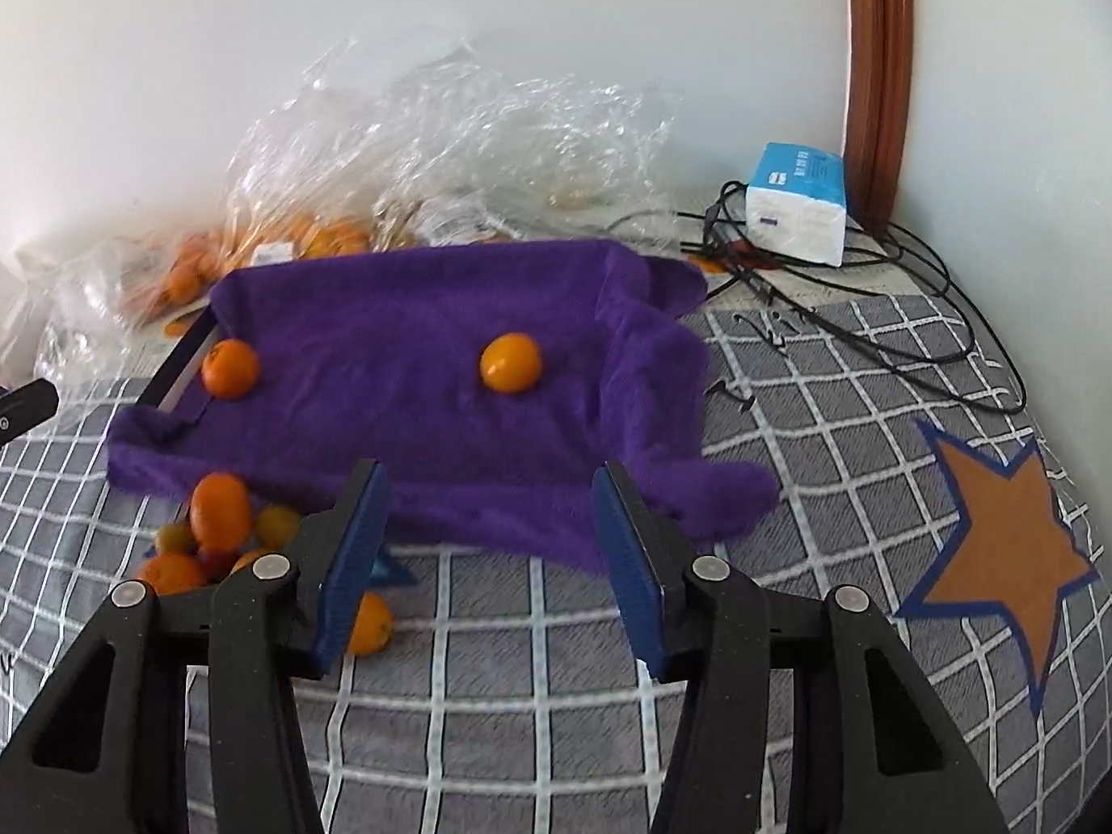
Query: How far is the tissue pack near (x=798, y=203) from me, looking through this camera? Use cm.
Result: It's about 32.7 cm away.
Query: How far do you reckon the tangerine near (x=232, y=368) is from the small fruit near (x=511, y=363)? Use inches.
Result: Close to 7.4 in.
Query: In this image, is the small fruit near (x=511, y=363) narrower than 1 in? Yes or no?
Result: no
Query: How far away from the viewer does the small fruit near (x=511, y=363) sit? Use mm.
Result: About 275 mm.
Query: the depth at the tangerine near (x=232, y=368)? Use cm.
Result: 30.6 cm or so.
